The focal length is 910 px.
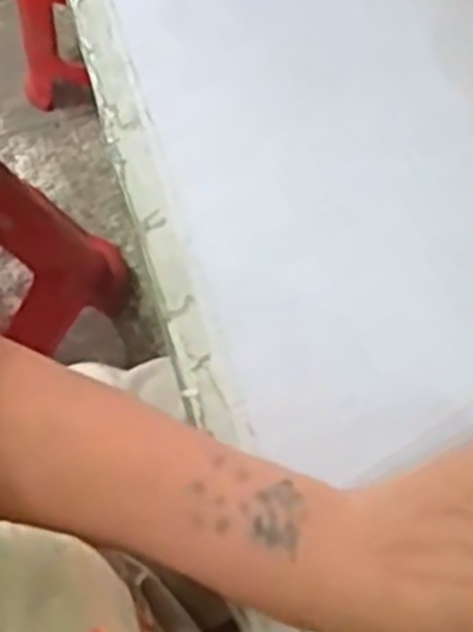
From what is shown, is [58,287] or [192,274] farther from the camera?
[58,287]

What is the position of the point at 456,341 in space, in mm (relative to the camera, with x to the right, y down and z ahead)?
(100, 11, 413)

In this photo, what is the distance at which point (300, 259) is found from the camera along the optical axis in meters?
0.42

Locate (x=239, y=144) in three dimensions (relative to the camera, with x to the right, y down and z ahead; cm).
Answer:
(0.1, -8.3, 43.7)

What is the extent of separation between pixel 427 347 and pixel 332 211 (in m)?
0.08

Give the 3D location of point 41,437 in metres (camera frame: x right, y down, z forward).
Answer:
(-0.070, 0.044, 0.334)

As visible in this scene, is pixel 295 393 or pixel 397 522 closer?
pixel 397 522

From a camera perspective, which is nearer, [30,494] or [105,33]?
[30,494]

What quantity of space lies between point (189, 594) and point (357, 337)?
184 mm

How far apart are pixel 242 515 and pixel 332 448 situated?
7.4 centimetres

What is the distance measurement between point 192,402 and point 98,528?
8.6cm

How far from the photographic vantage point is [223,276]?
421 millimetres

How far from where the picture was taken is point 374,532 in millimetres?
350

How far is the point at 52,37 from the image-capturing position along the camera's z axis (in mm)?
1052

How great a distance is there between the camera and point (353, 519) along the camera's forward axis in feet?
1.16

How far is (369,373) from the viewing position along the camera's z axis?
0.41 metres

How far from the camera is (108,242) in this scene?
1152 mm

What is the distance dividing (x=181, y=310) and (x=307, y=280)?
0.06m

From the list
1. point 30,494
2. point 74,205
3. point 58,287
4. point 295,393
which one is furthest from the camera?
point 74,205

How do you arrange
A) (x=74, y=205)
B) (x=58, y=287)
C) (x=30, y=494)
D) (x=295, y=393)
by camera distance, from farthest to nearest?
1. (x=74, y=205)
2. (x=58, y=287)
3. (x=295, y=393)
4. (x=30, y=494)

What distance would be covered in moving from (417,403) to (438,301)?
1.89 inches

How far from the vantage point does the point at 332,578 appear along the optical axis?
13.58 inches

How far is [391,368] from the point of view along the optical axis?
41.4 cm
